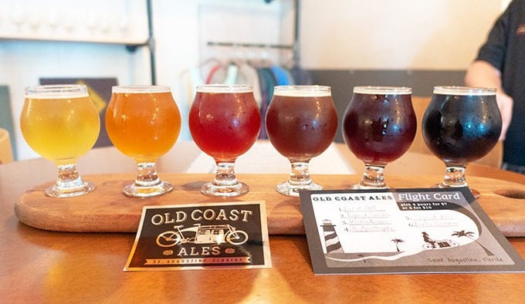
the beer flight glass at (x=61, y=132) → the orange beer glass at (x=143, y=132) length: 7.3cm.
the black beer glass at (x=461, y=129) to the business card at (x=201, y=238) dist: 23.8cm.
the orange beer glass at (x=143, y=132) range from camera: 46.1cm.
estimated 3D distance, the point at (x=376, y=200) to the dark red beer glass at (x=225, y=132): 14.2cm.
